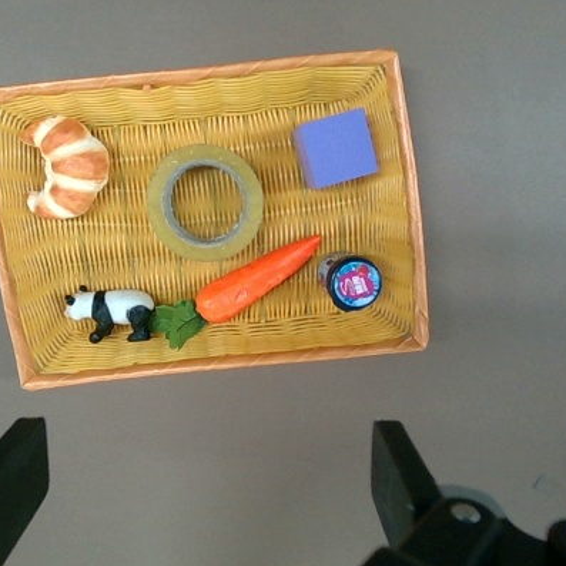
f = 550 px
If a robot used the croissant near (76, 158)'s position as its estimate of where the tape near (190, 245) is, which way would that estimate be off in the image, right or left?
left
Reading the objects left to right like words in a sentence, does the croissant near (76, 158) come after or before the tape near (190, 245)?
before
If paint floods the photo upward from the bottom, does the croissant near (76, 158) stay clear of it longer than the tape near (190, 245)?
yes
